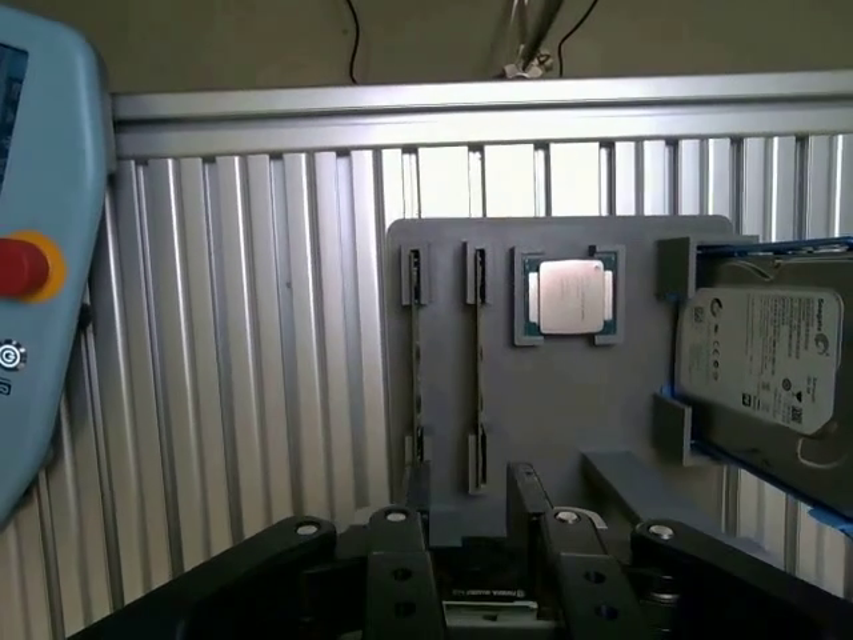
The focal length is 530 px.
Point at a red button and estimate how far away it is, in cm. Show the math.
Position in the image: (24, 267)
Edge pixels: (24, 240), (24, 295)
Size in pixels = 295 − 240 = 55 px
True size ≈ 2.7 cm
Depth = focal length × true size / size in pixels = 530 × 2.7 / 55 = 26.0 cm
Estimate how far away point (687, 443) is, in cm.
28.4
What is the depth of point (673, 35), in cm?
111.2
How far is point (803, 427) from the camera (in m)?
0.213
